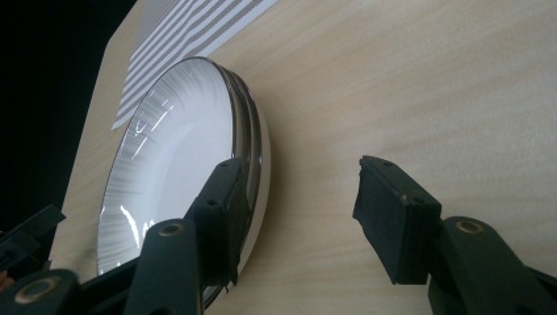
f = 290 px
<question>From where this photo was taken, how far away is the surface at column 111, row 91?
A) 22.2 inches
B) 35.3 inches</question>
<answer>A)</answer>
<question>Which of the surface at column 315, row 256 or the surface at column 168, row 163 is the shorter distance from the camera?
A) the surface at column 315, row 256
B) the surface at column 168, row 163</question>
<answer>A)</answer>
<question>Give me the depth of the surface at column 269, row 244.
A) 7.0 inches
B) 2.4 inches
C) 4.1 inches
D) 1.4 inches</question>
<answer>A)</answer>
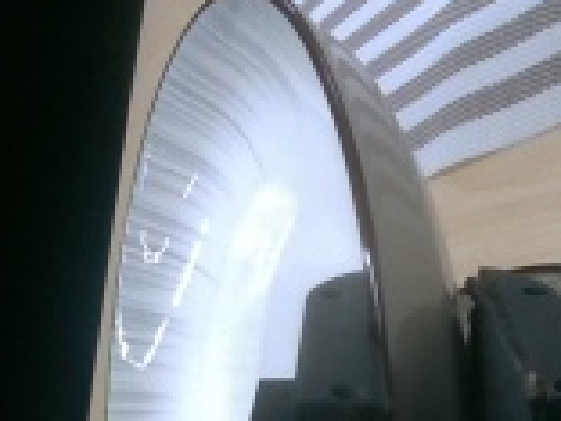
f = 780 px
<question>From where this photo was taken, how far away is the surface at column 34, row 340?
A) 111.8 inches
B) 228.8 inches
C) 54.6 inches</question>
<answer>C)</answer>
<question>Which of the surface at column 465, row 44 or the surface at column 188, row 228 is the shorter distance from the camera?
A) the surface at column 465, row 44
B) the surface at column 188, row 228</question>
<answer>B)</answer>
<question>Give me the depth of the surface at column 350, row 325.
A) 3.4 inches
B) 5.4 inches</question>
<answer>A)</answer>
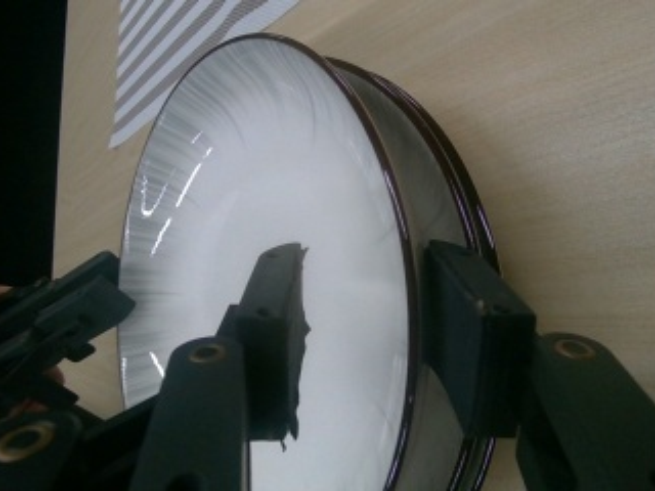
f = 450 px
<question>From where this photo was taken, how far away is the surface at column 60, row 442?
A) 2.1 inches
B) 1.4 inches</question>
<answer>A)</answer>
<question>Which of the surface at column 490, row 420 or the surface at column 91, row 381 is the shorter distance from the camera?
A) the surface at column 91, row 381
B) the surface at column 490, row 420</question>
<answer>B)</answer>
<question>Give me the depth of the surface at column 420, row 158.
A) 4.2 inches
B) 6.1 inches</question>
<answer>A)</answer>
